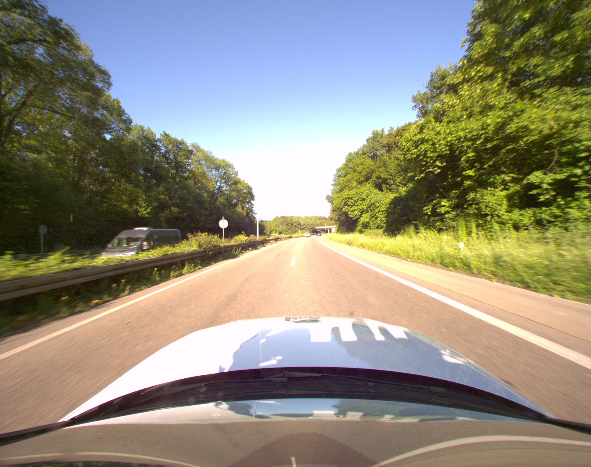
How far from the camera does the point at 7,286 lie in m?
3.70

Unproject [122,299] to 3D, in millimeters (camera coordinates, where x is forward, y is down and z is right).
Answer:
(5247, 1589, -4200)

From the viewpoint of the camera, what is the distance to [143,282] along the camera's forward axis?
669 centimetres

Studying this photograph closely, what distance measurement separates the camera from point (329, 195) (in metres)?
57.7

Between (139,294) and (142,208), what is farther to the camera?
(142,208)

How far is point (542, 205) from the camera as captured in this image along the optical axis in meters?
10.9

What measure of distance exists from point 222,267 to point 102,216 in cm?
2695

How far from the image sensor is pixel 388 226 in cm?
2516

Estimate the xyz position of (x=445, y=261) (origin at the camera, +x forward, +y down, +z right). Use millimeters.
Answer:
(9672, 1271, 6396)

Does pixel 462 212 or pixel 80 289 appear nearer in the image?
pixel 80 289

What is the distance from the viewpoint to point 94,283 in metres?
5.53

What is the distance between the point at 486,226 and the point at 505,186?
240 cm

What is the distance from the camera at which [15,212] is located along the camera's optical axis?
17.3 metres

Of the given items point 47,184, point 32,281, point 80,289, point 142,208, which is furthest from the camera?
point 142,208

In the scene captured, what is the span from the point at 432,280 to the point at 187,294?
7.30 m

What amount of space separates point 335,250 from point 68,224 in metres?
27.6

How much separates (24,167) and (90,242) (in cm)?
951

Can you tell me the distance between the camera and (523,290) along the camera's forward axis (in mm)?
5777

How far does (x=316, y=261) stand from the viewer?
12246 millimetres

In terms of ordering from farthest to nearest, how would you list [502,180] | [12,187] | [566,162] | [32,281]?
[12,187], [502,180], [566,162], [32,281]

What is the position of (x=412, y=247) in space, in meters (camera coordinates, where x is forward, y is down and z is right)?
(13.59, 0.91, 6.91)

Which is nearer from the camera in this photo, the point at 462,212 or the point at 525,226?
the point at 525,226

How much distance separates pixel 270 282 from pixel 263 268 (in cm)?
291
